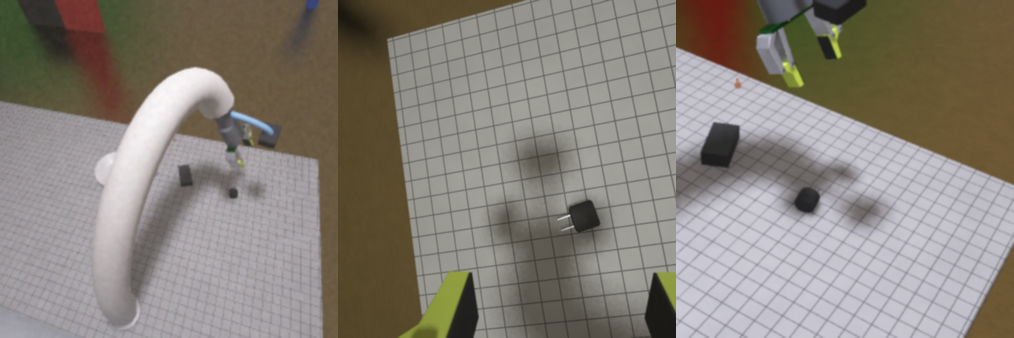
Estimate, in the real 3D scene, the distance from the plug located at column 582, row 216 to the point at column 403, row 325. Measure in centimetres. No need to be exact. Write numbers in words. One hundred fourteen centimetres
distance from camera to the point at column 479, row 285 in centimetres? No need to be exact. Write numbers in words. Thirty-four centimetres
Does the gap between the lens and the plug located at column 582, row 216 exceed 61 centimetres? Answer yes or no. No
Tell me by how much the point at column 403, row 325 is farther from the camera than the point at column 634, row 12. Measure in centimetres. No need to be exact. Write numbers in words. Eighty-four centimetres
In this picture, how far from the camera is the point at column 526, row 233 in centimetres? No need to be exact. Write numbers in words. Thirty-three centimetres
